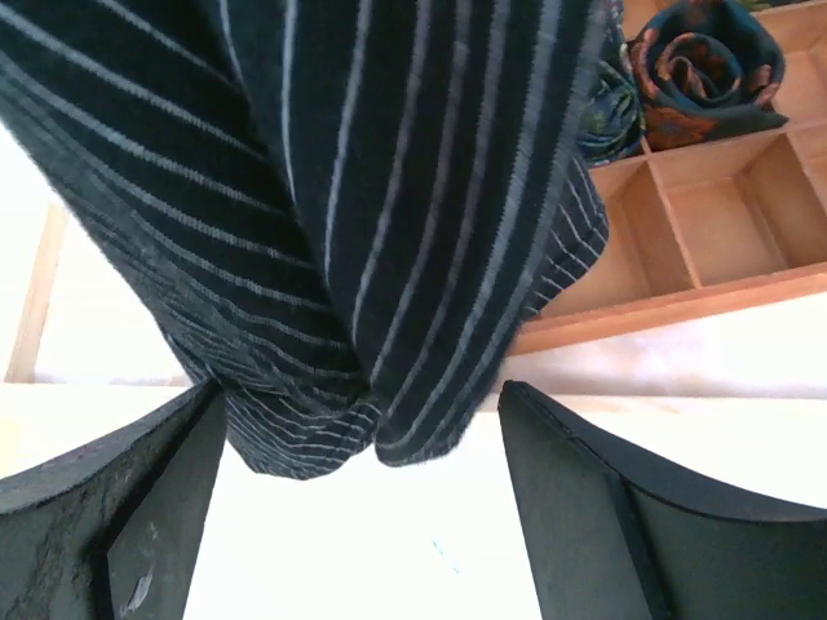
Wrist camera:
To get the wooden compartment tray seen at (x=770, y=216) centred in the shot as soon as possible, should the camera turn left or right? right
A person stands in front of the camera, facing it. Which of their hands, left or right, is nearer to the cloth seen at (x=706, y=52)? left
